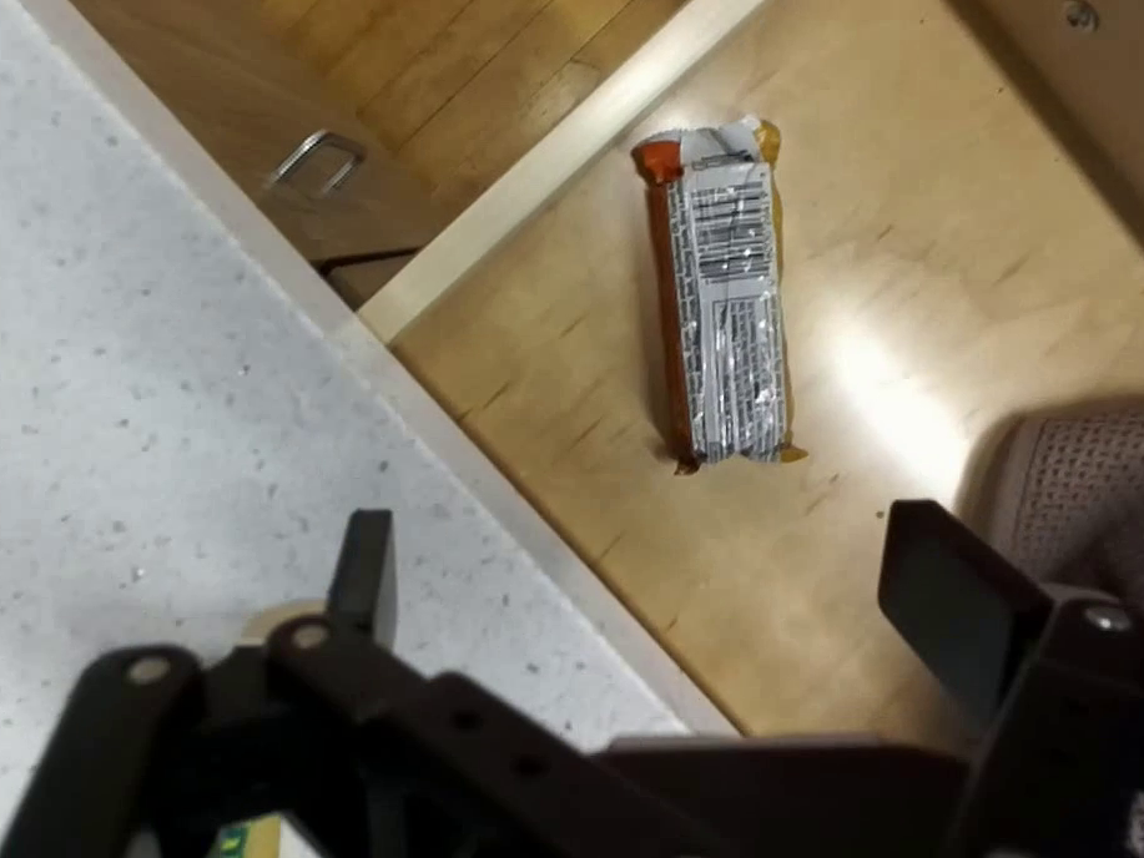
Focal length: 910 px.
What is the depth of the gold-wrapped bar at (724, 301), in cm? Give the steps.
Actual size ~ 11.7 cm
Opposite edges: (701, 127), (746, 458)
Size in pixels = sqrt((746 - 701)**2 + (458 - 127)**2) = 334 px
Distance from the camera = focal length * actual size / size in pixels = 910 * 11.7 / 334 = 31.9 cm
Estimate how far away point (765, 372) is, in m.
0.316
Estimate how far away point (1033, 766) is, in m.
0.081
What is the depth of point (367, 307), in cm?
26.1
